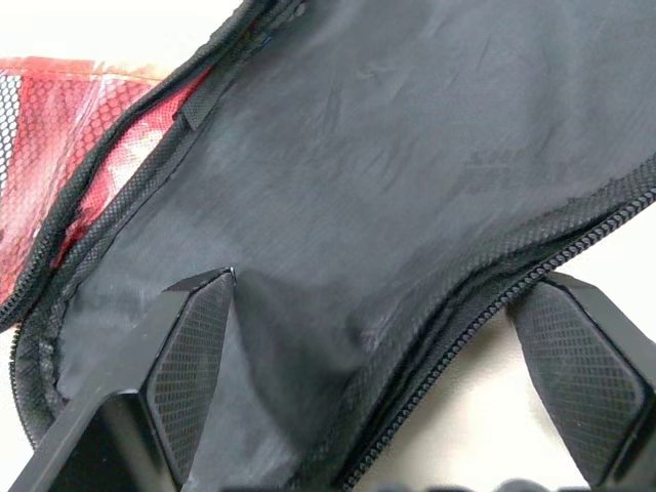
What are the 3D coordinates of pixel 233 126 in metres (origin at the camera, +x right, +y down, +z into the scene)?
(-0.028, -0.038, 0.128)

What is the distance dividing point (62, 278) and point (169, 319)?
6.7 centimetres

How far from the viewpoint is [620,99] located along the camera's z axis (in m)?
0.10

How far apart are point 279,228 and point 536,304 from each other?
0.07 metres

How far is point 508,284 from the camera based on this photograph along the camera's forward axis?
8.6cm

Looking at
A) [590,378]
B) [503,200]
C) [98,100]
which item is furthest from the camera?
[98,100]

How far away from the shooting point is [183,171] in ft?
0.41

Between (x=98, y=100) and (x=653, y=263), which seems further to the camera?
(x=98, y=100)

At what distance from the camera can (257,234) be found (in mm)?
111

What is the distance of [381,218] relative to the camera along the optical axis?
0.10 meters

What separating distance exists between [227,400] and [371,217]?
0.06 metres

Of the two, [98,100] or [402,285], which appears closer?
[402,285]

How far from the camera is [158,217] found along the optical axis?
0.12 m

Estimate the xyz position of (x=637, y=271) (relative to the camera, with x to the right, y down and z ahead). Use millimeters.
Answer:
(73, 6, 92)

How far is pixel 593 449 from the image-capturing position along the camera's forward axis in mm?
68

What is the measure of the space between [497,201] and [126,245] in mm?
104

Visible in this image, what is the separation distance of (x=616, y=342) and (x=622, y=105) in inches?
2.51

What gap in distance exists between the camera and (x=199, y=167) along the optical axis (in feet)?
0.41

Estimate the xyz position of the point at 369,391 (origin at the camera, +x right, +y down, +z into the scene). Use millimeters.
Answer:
(10, 31, 86)

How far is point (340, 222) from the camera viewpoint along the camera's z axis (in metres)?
0.11

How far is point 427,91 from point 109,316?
0.11m

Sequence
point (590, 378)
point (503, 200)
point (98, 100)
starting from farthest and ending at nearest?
point (98, 100) → point (503, 200) → point (590, 378)

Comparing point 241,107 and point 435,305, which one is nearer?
point 435,305
